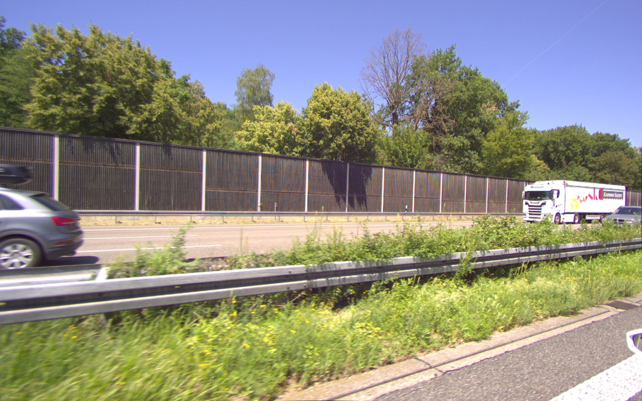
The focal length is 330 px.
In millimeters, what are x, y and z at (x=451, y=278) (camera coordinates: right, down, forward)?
(2116, 1200, 5430)

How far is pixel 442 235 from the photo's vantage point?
5.34m

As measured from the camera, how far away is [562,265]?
6.55 meters

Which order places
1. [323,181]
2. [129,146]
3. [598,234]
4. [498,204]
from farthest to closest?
[498,204] > [323,181] > [129,146] > [598,234]

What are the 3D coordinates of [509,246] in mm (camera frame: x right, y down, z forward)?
(3530, 789, 6246)

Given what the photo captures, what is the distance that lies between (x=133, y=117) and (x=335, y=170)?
49.8ft

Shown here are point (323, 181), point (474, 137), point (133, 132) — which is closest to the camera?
point (133, 132)

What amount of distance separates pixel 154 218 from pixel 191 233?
0.83 m

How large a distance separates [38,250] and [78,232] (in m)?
0.73

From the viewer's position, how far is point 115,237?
6.68 m

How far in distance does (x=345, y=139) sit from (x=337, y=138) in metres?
0.70

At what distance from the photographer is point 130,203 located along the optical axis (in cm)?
2065

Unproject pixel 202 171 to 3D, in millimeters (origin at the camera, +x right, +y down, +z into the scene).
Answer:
(-8372, -2049, 22740)

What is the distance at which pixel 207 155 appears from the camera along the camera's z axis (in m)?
22.9

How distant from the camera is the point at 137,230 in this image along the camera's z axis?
684 cm

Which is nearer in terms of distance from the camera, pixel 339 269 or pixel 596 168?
pixel 339 269

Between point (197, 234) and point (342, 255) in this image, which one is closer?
point (342, 255)

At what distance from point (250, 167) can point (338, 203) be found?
8.36m

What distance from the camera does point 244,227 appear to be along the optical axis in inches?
642

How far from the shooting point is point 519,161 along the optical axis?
42674 mm

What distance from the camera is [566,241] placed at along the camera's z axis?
7.37 metres

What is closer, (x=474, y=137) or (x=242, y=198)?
(x=242, y=198)

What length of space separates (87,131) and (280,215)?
1407 centimetres
